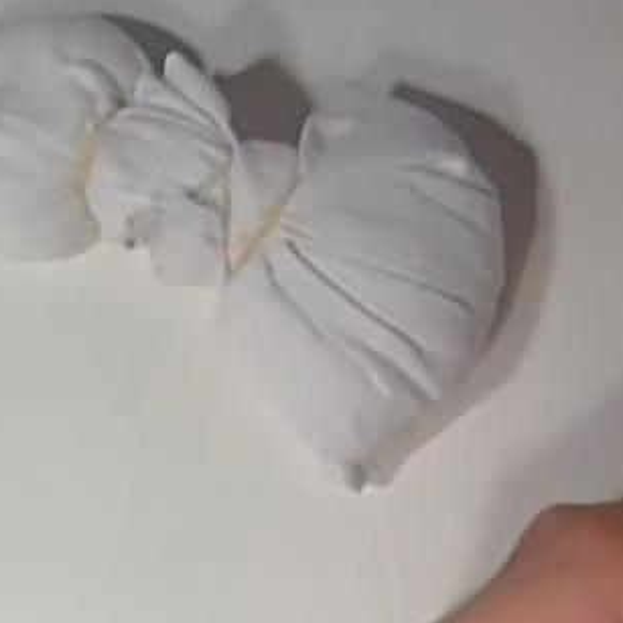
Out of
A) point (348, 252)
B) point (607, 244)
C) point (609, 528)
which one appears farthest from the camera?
point (607, 244)

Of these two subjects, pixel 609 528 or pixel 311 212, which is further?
pixel 311 212

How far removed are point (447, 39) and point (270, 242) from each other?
103mm

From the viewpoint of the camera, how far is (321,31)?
1.203 ft

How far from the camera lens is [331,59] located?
1.188 feet

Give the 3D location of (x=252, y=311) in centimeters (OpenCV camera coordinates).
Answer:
(-1.4, 0.0, 29.6)

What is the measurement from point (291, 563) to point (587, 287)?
106 millimetres

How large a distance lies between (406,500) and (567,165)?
10.4 cm

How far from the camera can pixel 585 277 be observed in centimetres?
32.9

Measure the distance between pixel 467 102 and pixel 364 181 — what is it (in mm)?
67

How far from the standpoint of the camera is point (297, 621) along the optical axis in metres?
0.315

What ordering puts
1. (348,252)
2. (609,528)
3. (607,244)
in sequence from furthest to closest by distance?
(607,244) > (348,252) > (609,528)

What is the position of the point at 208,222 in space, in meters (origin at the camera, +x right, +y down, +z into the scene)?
(-0.025, -0.022, 0.303)

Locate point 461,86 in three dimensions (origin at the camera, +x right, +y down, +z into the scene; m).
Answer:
(0.043, -0.064, 0.354)

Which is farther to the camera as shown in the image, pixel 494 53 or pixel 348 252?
pixel 494 53

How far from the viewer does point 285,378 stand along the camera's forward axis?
0.974ft

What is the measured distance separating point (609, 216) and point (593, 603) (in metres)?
0.129

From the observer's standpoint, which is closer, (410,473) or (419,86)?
(410,473)

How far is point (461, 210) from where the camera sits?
30.3 cm

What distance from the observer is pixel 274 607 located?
0.316m

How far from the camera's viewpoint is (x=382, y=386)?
292 millimetres

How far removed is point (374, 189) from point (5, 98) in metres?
0.103

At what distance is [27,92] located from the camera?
330 millimetres
